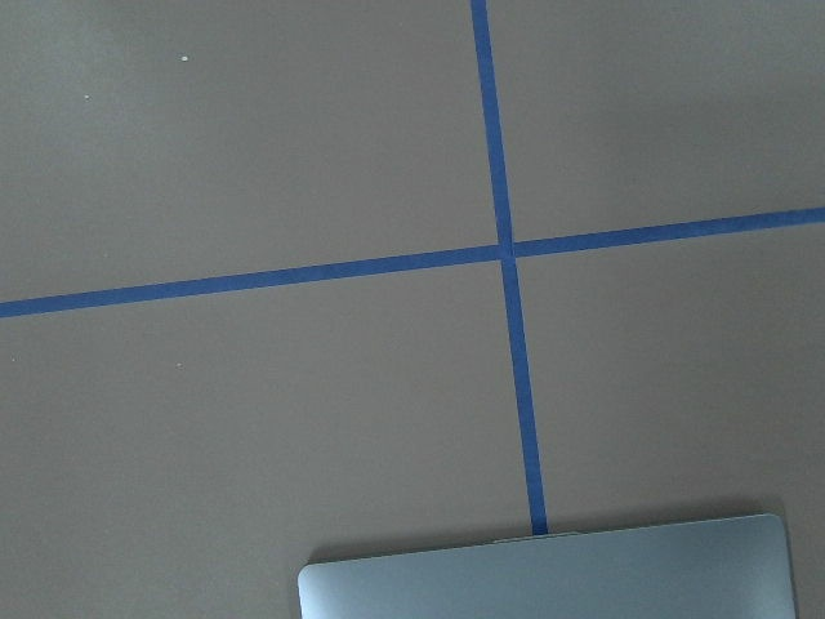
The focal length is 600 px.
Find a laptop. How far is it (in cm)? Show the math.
Location: (723, 568)
Edge pixels: (306, 566), (789, 566)
Apparent span = 789 − 306 = 483 px
Real span ≈ 29.6 cm
Depth = focal length × real span ÷ apparent span = 600 × 29.6 ÷ 483 = 36.8 cm
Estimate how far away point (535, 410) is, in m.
0.380
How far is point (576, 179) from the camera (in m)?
0.381
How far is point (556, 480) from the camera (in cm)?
37.8
